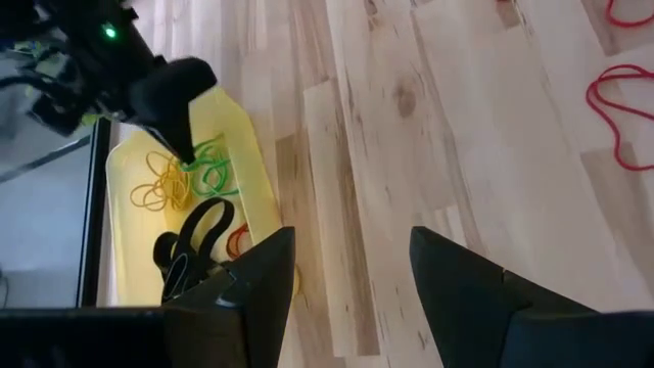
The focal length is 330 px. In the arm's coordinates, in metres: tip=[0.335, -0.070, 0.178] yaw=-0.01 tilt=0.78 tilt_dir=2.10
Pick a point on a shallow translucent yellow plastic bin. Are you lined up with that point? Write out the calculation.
Shallow translucent yellow plastic bin: pixel (137, 241)
Spot straight below the gripper: (448, 269)
Gap right in the picture ≈ -0.352 m
Gap up in the picture ≈ 0.040 m
Picture right, in the arm's axes = (cos(yaw), sin(yaw)) = (cos(-0.01), sin(-0.01)) = (1.000, -0.010)
Picture up, in the arm's axes = (-sin(yaw), cos(yaw)) = (0.010, 1.000)
Move = gap right × picture right + gap up × picture up = -0.352 × (1.000, -0.010) + 0.040 × (0.010, 1.000) = (-0.352, 0.044) m
Target = tip + move = (0.335, -0.070) + (-0.352, 0.044) = (-0.017, -0.026) m
Distance to move = √((-0.352)² + 0.044²) = 0.355 m
Lined up (within 0.02 m)? 0.355 ≥ 0.02, so no
